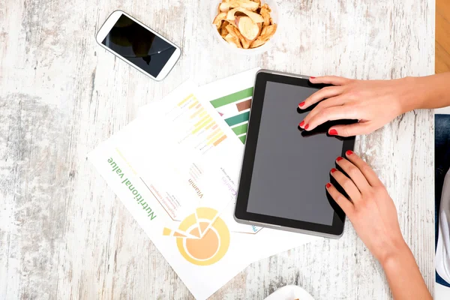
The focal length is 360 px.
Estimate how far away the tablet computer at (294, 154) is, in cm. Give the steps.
Edge pixels: (308, 76), (284, 230)
Real size parallel to the image plane ≈ 29.0 cm
Size in the image = √((308 − 284)² + (230 − 76)²) = 156 px
Distance from the camera = focal length × real size / size in the image = 360 × 29.0 / 156 = 66.9 cm
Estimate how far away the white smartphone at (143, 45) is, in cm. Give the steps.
Edge pixels: (103, 23), (173, 67)
Real size parallel to the image plane ≈ 16.4 cm
Size in the image = √((173 − 103)² + (67 − 23)²) = 83 px
Distance from the camera = focal length × real size / size in the image = 360 × 16.4 / 83 = 71.1 cm
